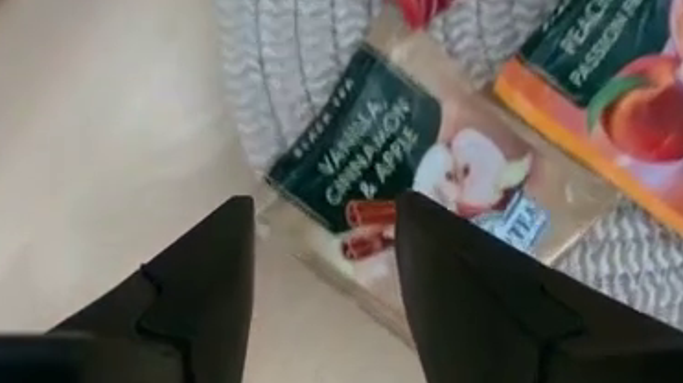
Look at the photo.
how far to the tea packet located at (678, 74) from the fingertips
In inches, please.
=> 4in, roughly.
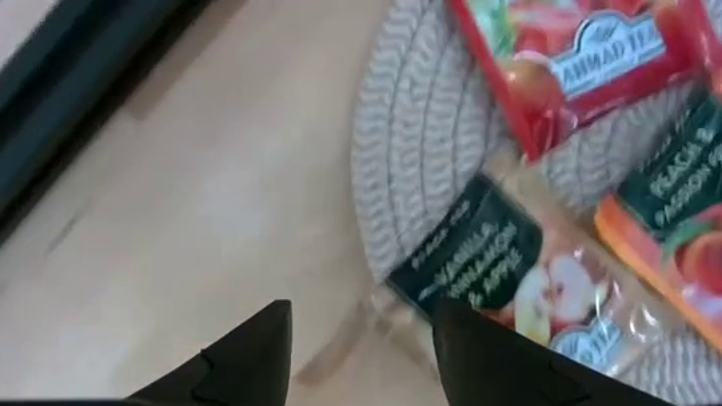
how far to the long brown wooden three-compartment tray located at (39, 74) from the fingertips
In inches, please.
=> 4in, roughly.
